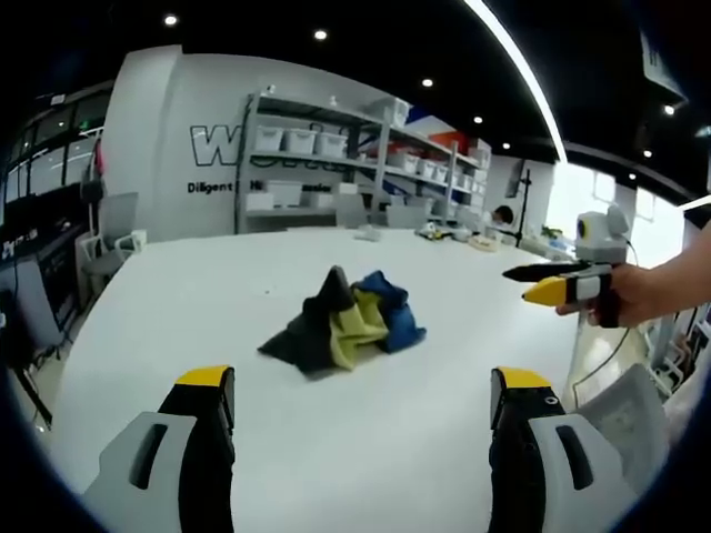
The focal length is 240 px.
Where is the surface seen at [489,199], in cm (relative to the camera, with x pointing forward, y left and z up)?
(519.0, -328.3, 168.3)

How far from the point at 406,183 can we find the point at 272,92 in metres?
2.540

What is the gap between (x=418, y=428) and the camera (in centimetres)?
23.5

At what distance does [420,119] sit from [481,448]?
444.2cm

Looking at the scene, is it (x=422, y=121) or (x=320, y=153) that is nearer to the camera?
(x=320, y=153)

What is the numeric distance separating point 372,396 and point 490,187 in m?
6.271

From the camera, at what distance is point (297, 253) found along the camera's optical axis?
2.672 feet

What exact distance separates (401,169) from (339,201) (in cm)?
107.0

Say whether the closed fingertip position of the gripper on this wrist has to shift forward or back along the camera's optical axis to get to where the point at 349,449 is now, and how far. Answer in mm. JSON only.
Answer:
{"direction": "forward", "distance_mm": 77}

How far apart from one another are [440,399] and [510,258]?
125.1 centimetres

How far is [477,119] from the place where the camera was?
346.3cm

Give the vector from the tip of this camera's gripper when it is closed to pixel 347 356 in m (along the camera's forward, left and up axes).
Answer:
(0.214, 0.017, -0.088)

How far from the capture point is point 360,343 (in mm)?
394

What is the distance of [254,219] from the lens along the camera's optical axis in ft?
7.846

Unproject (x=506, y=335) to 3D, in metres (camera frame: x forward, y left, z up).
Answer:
(0.442, -0.329, -0.159)

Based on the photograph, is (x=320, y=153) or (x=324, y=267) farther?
(x=320, y=153)

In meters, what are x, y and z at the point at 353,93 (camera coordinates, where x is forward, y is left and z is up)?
(2.654, 0.087, 2.390)

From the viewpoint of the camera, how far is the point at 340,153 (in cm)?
223.5

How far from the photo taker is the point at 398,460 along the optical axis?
0.623ft

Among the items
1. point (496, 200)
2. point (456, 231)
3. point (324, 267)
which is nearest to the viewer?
point (324, 267)

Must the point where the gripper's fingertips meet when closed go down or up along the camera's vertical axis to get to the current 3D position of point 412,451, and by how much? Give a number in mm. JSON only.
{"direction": "down", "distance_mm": 160}

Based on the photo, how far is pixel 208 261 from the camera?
24.93 inches

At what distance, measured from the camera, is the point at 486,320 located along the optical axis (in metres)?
0.508

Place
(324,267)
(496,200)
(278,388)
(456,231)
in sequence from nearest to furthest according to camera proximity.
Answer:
(278,388) → (324,267) → (456,231) → (496,200)

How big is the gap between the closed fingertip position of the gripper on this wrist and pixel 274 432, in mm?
186

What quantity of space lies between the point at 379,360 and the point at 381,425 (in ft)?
0.414

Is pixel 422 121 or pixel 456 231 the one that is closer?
pixel 456 231
